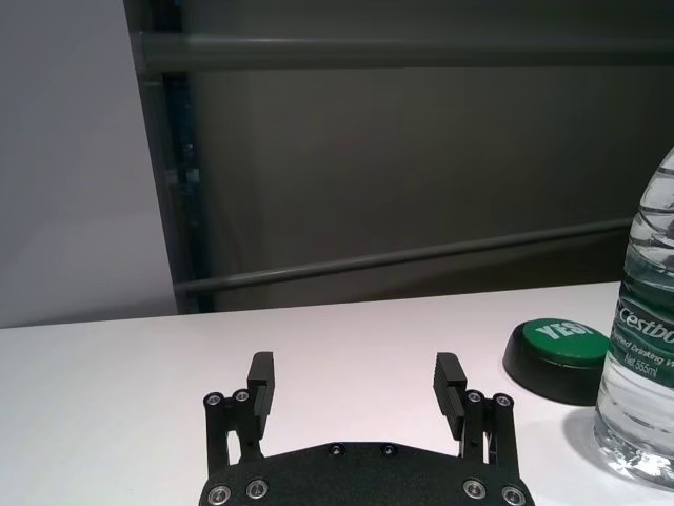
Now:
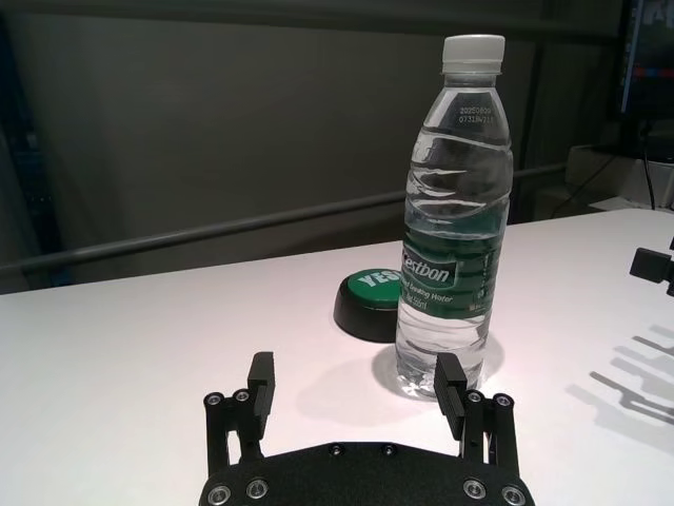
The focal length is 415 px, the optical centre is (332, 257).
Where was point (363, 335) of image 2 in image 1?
[545, 393]
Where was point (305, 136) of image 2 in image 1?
[439, 172]
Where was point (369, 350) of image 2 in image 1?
[555, 411]
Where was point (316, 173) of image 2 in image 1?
[447, 209]
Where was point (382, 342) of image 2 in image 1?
[570, 403]
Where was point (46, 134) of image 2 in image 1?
[208, 173]
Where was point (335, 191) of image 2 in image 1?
[465, 227]
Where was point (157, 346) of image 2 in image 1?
[322, 382]
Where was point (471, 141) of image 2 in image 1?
out of view
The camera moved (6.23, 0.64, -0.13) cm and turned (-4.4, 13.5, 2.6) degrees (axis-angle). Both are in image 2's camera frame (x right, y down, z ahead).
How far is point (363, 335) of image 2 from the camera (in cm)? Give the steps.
In image 1: (545, 393)
Lens distortion: small
Without the rotation = (545, 393) rotated by (4.4, -13.5, -2.6) degrees = (435, 342)
Shift in x = 435 - 363 = 72 px
Pixels from centre = 435 - 332 = 103 px
Depth = (focal length × move right - pixels from centre × move ahead) / shift = (415 × 6.23 - 103 × (-0.13)) / 72 = (2585.45 - (-13.39)) / 72 = 2598.84 / 72 = 36.1 cm
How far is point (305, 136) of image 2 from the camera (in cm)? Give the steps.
In image 1: (439, 172)
Lens distortion: small
Without the rotation = (439, 172) rotated by (4.4, -13.5, -2.6) degrees = (335, 139)
Shift in x = 335 - 305 = 30 px
Pixels from centre = 335 - 332 = 3 px
Depth = (focal length × move right - pixels from centre × move ahead) / shift = (415 × 6.23 - 3 × (-0.13)) / 30 = (2585.45 - (-0.39)) / 30 = 2585.84 / 30 = 86.2 cm
